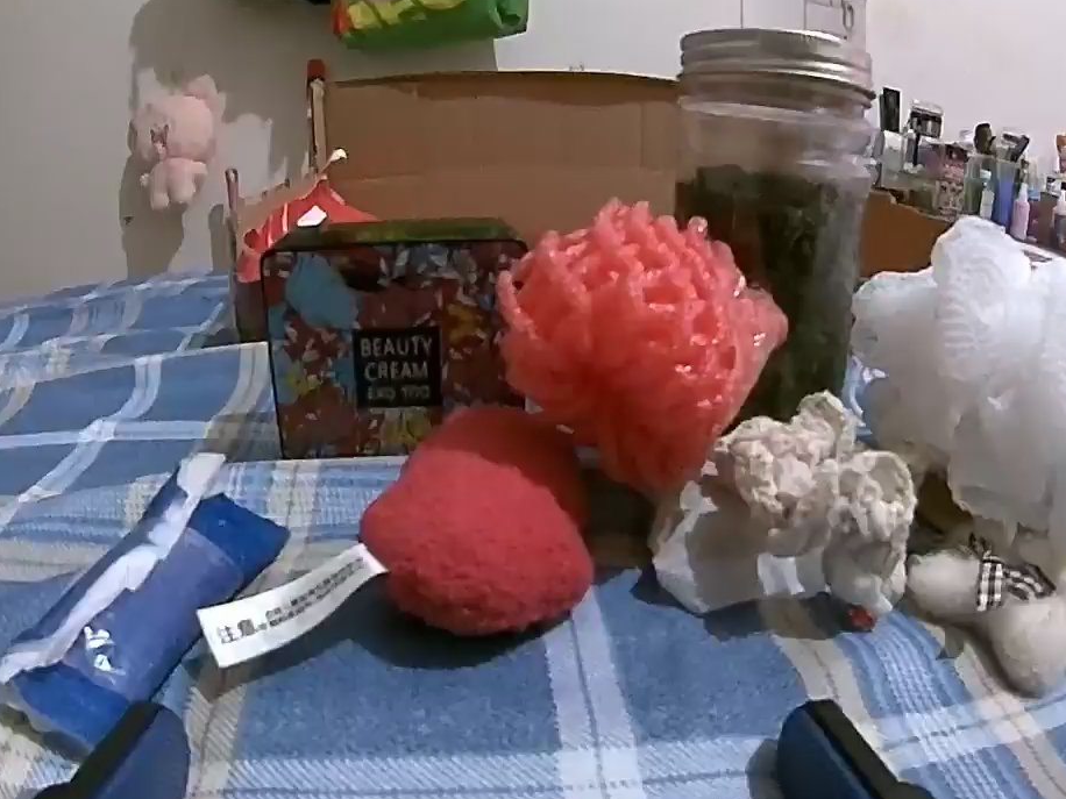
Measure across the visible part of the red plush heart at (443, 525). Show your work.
True size ≈ 4.6 cm
Edge pixels: (359, 533), (587, 512)
Size in the image = √((587 - 359)² + (533 - 512)²) = 229 px
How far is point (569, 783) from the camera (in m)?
0.10
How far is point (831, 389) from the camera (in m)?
0.19
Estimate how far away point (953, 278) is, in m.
0.14
